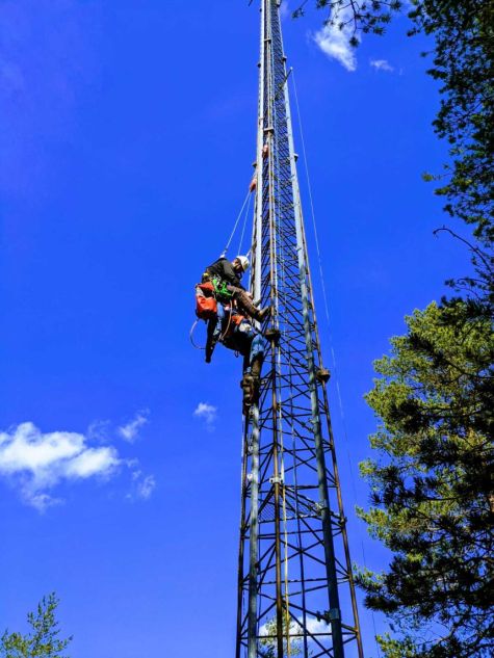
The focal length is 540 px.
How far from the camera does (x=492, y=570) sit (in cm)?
430

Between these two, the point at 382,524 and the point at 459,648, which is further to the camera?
the point at 382,524

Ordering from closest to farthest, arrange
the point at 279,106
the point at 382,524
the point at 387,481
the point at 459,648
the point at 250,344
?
the point at 459,648, the point at 387,481, the point at 250,344, the point at 382,524, the point at 279,106

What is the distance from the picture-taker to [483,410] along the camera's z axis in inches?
173

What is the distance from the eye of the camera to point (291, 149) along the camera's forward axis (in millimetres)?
11312

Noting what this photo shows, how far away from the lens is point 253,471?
6.88 m

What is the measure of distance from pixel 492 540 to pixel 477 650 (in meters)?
0.81

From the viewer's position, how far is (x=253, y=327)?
7.67 m

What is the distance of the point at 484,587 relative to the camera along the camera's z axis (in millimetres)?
4074

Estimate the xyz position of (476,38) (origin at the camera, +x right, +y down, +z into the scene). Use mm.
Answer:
(2226, -2810, 5199)

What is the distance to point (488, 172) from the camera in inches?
210

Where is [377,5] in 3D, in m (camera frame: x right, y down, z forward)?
(1.38, -3.43, 5.69)

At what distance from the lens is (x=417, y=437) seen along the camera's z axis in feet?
30.4

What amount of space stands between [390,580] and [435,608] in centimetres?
40

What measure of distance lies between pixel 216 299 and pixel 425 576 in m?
4.30

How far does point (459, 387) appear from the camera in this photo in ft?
32.2

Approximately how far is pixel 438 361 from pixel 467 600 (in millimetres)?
1916

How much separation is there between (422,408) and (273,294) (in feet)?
15.7

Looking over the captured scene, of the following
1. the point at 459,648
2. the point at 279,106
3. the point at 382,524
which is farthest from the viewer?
the point at 279,106

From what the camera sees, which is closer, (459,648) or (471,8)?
(459,648)

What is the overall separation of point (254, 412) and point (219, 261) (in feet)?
7.23

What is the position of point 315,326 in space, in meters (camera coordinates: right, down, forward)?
(1.15, -0.03, 9.00)
